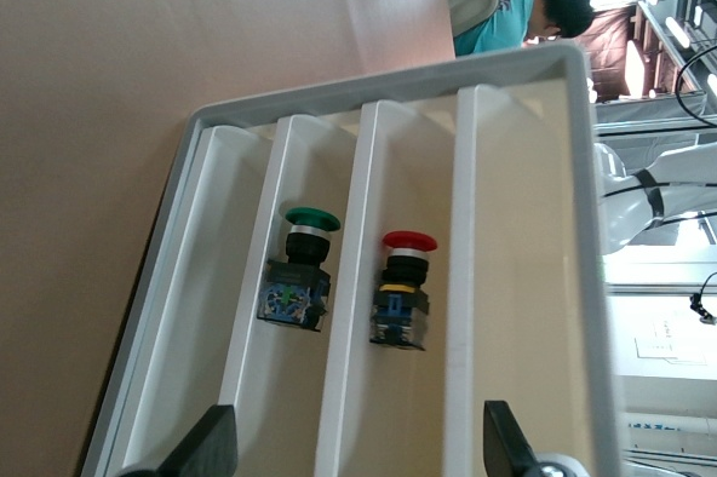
The red-capped button: how do the jaws need to move on all three axes to get there? Answer in a sentence.
It needs 0.016 m right, 0.049 m up and 0.150 m forward.

